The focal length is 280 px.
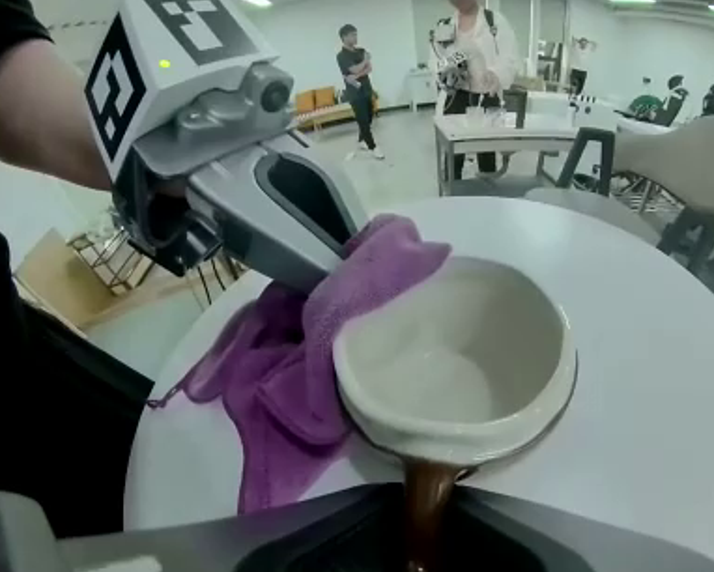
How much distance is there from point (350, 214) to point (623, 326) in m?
0.20

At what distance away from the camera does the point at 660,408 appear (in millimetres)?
95

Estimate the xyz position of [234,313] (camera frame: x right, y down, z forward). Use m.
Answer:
(-0.117, 0.023, 0.271)

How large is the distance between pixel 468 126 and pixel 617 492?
1520 mm

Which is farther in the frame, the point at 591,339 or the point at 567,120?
the point at 567,120

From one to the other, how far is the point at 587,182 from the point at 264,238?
112.04 inches

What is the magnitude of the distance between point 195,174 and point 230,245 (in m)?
0.04

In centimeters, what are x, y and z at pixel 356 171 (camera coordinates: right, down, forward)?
(-3.9, -133.3, 333.7)

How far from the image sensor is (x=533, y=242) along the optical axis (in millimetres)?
242

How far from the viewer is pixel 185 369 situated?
23.5cm

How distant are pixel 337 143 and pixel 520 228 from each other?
4721mm

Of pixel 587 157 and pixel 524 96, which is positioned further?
pixel 587 157

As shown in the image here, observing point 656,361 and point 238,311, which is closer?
point 656,361

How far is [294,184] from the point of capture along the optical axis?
0.608 ft

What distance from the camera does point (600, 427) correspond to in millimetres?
104

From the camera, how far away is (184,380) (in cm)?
22.1

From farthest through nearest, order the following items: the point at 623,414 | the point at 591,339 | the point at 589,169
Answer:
the point at 589,169 > the point at 591,339 > the point at 623,414

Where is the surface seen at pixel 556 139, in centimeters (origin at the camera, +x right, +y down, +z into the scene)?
(89.0, -75.4, 111.4)

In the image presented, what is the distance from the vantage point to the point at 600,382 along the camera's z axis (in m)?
0.12

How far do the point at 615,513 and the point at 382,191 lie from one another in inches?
113.90

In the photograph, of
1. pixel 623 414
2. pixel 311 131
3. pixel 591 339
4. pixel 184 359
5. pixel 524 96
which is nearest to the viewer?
pixel 623 414

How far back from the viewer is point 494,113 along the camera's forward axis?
1167 millimetres

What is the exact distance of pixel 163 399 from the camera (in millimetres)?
210
